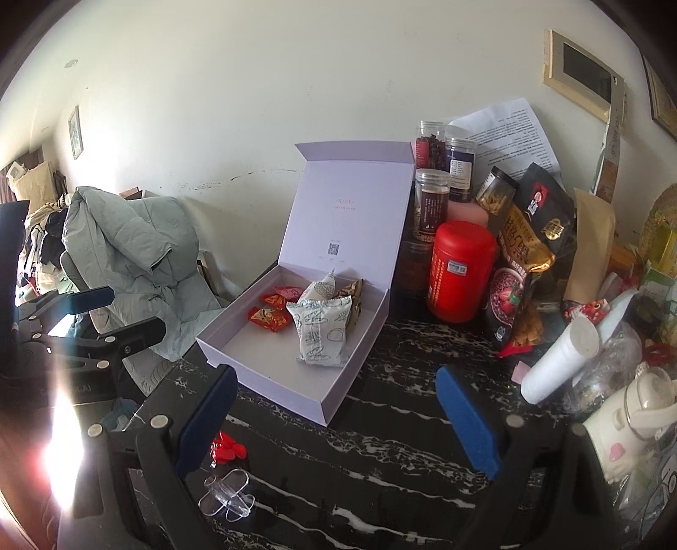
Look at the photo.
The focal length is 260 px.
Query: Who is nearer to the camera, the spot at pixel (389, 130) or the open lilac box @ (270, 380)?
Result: the open lilac box @ (270, 380)
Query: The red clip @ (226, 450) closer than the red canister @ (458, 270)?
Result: yep
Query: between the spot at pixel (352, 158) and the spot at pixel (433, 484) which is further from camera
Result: the spot at pixel (352, 158)
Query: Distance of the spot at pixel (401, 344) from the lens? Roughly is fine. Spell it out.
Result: thirty-nine centimetres
